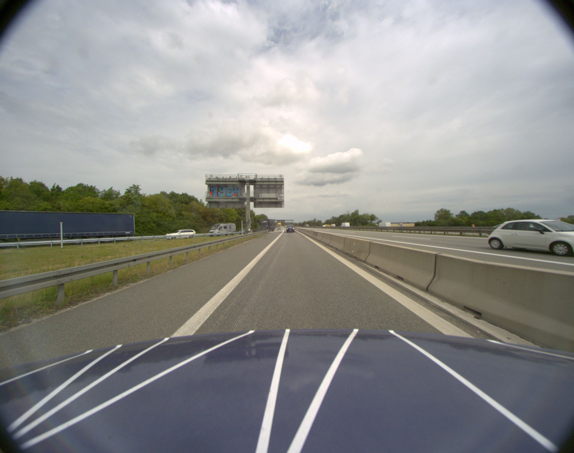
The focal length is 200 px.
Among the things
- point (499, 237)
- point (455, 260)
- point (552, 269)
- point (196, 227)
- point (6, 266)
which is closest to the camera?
point (552, 269)

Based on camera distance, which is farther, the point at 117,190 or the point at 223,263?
the point at 117,190

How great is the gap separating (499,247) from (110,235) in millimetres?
37962

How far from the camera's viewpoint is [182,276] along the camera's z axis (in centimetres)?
717

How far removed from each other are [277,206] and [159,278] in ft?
105

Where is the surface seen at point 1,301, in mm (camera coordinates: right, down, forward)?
(-4902, 1250, 3452)

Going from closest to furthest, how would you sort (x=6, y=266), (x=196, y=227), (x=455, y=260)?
(x=455, y=260)
(x=6, y=266)
(x=196, y=227)

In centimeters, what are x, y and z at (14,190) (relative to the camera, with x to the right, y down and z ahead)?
(-3686, -510, 2716)

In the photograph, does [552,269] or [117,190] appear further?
[117,190]

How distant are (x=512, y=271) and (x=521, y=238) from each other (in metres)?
4.74

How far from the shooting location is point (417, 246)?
13479 millimetres

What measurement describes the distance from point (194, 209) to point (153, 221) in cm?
1204

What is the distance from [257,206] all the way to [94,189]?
38.1 meters

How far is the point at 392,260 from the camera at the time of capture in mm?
5947

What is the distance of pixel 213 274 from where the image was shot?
23.9 ft

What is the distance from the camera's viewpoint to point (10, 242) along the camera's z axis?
845 inches

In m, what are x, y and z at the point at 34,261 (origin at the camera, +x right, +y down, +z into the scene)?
(-15.49, 2.01, 12.31)

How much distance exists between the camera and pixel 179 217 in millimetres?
43161

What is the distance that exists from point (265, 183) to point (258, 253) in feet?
87.8

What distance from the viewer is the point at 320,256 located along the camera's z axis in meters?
10.4

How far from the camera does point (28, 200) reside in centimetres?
2897

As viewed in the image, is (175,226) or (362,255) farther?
(175,226)

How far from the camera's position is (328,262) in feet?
28.9
